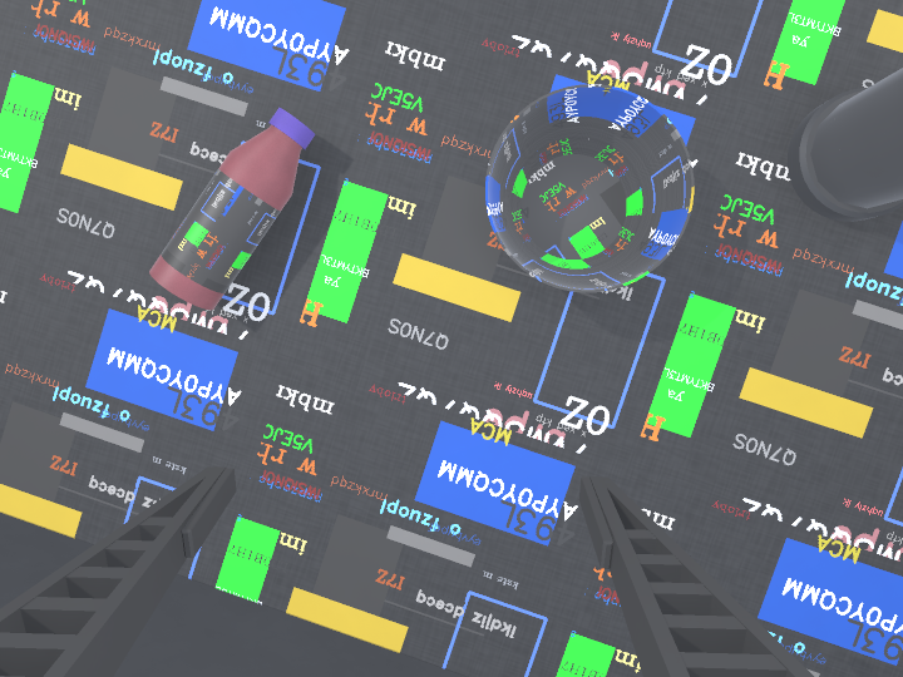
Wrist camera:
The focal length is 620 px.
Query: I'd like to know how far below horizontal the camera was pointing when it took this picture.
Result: roughly 86 degrees
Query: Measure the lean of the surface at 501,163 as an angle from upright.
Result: roughly 17 degrees
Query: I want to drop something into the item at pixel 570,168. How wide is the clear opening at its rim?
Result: roughly 12.8 centimeters
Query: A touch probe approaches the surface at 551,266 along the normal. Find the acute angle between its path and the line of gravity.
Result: roughly 64 degrees
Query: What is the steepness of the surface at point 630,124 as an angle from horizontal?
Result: roughly 70 degrees
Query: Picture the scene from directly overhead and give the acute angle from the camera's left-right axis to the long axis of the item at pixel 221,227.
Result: roughly 54 degrees
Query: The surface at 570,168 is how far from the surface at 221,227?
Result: roughly 25.2 centimeters
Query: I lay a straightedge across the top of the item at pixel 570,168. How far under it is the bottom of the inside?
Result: roughly 6.5 centimeters
